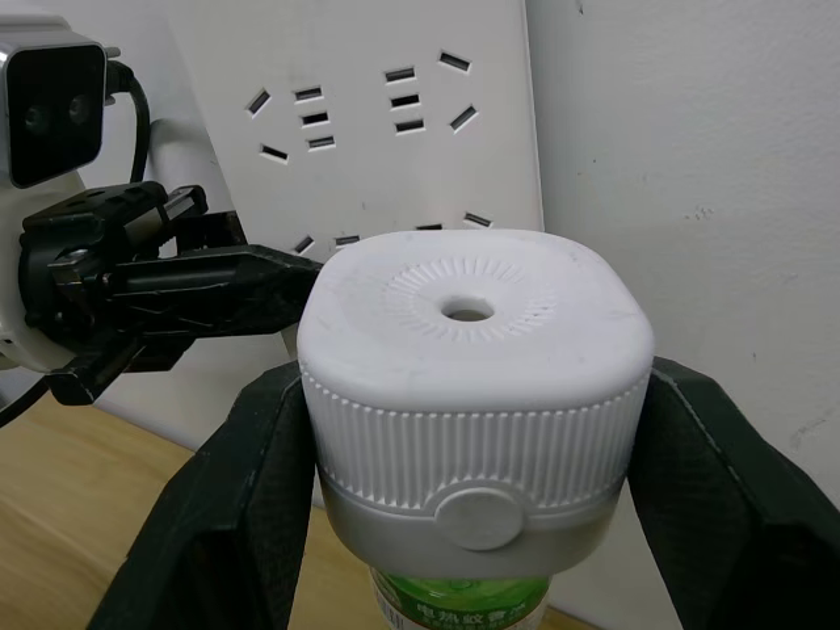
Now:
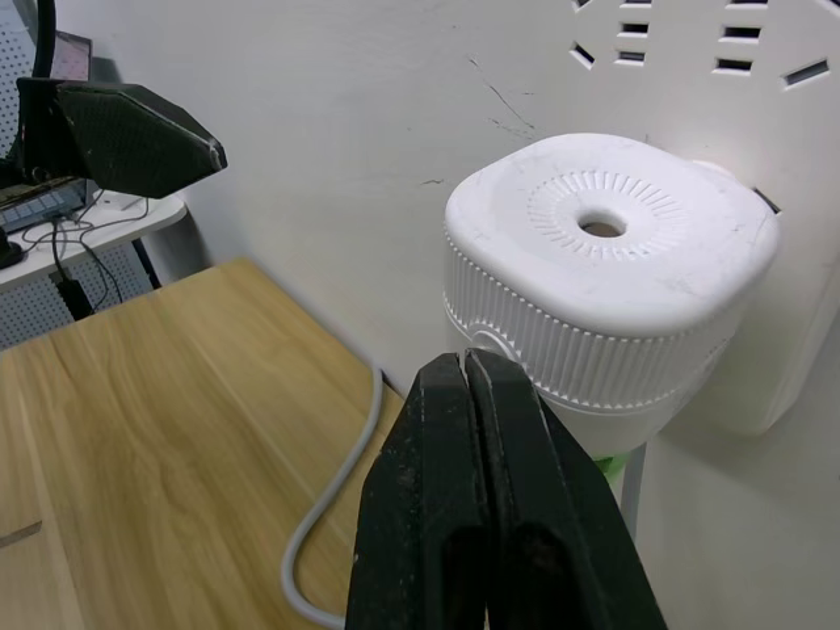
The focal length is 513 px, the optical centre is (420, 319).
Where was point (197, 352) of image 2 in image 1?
[3, 505]
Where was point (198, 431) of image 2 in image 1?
[20, 593]
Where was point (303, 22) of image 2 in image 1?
hidden
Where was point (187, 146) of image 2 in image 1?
moved
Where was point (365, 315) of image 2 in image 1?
[196, 407]
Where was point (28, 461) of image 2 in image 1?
out of view
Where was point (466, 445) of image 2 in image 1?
on the gripper
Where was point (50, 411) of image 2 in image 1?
out of view
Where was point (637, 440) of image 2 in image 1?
moved
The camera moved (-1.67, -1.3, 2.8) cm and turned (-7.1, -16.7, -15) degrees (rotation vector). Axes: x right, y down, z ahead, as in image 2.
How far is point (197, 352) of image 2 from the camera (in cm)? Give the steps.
In image 1: (3, 505)
Lens distortion: small
Without the rotation = (3, 505) rotated by (7.1, 16.7, 15) degrees = (195, 337)
Disparity in y = 337 - 352 = -15 px
Pixels from centre = 337 - 319 = 18 px
Depth = (focal length × move down - pixels from centre × move ahead) / disparity = (513 × (-1.3) - 18 × 2.8) / (-15) = (-666.9 - 50.4) / (-15) = -717.3 / (-15) = 47.8 cm
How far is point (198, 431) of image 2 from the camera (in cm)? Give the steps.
In image 1: (20, 593)
Lens distortion: small
Without the rotation = (20, 593) rotated by (7.1, 16.7, 15) degrees = (194, 408)
Disparity in y = 408 - 431 = -23 px
Pixels from centre = 408 - 319 = 89 px
Depth = (focal length × move down - pixels from centre × move ahead) / disparity = (513 × (-1.3) - 89 × 2.8) / (-23) = (-666.9 - 249.2) / (-23) = -916.1 / (-23) = 39.8 cm
